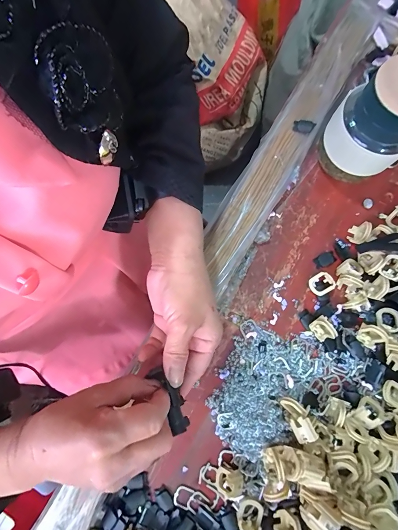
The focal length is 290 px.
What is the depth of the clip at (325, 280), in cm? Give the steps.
Edge pixels: (310, 290), (332, 277)
Real size ≈ 2.7 cm
Size in the image = sqrt((332 - 310)^2 + (290 - 277)^2) = 26 px
Distance from the camera = focal length * real size / size in the image = 290 * 2.7 / 26 = 30.1 cm
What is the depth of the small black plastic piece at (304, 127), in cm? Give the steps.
Edge pixels: (293, 123), (314, 127)
Real size ≈ 2.4 cm
Size in the image = sqrt((314 - 293)^2 + (127 - 123)^2) = 21 px
Distance from the camera = focal length * real size / size in the image = 290 * 2.4 / 21 = 33.1 cm
